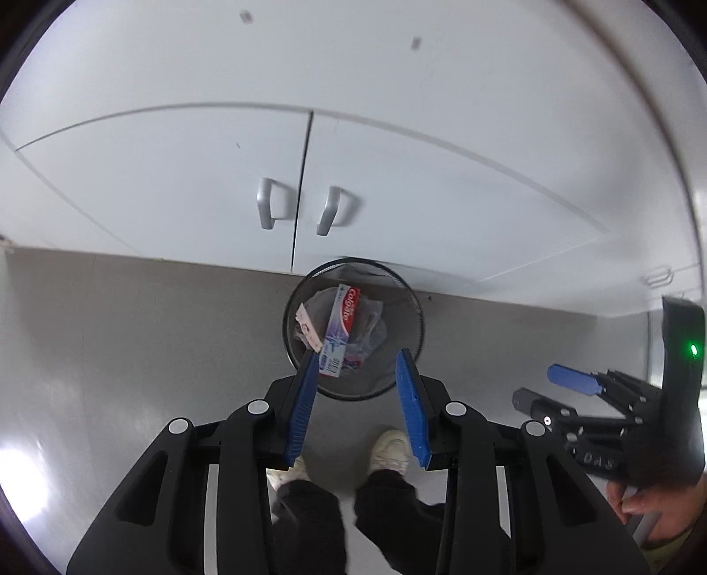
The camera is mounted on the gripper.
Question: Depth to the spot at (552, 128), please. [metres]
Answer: About 0.124 m

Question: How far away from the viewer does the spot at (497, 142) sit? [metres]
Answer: About 0.156 m

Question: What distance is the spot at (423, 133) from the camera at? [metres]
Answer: About 0.163 m

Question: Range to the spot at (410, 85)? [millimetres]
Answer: About 121 mm

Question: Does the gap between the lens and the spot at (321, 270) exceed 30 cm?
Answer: Yes

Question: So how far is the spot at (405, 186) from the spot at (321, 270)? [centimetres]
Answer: About 29.3 cm

